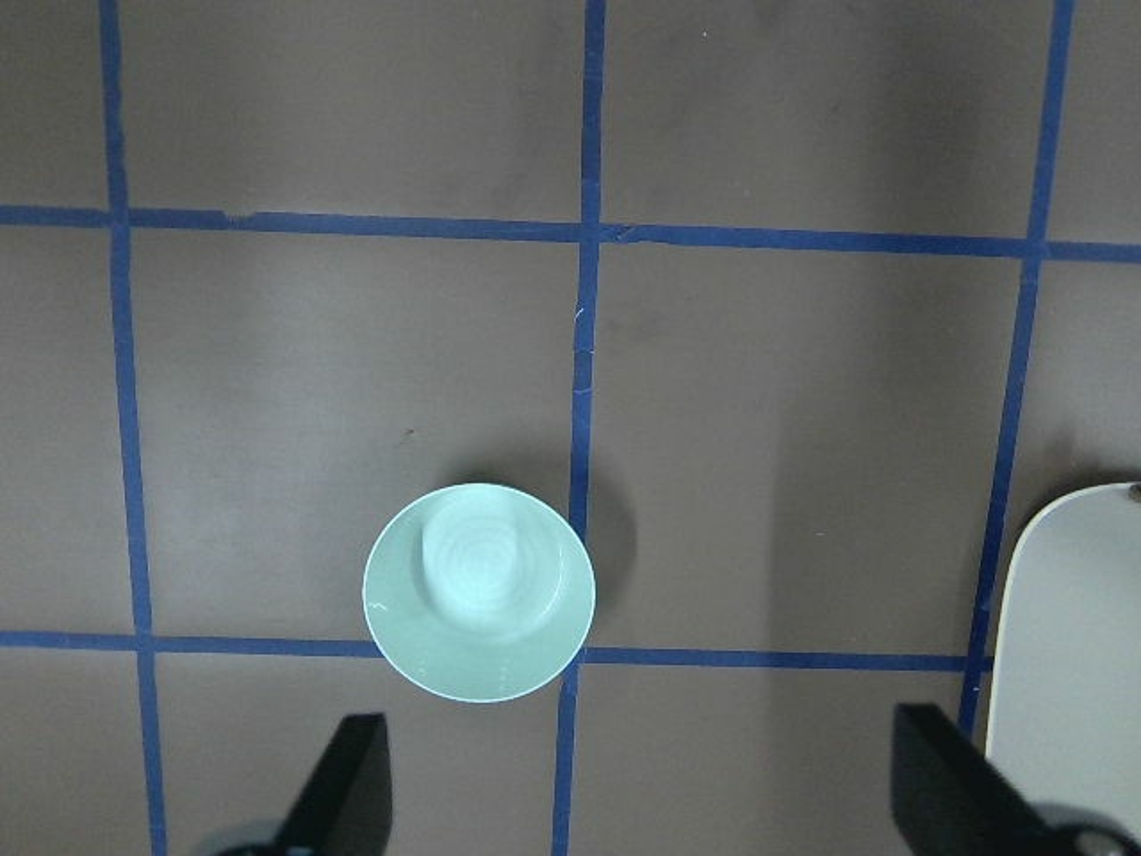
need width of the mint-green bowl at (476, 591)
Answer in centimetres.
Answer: Approximately 12.0 centimetres
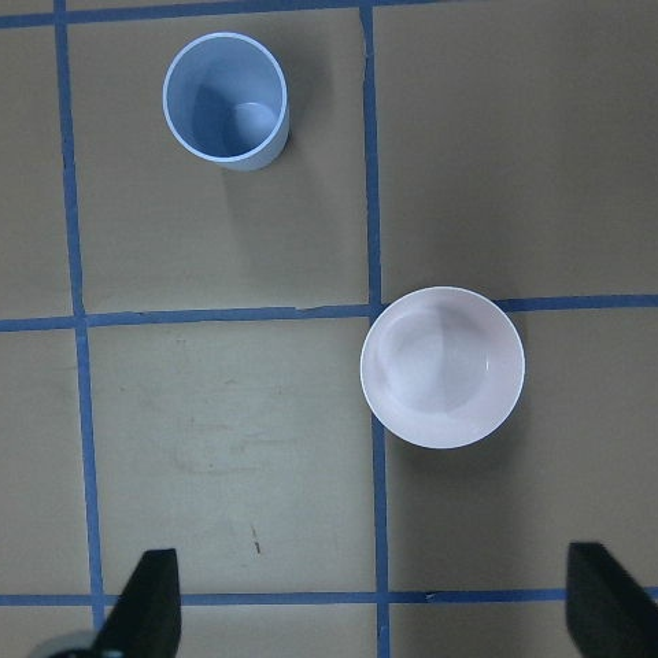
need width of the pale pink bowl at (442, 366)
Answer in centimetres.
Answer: Approximately 12.2 centimetres
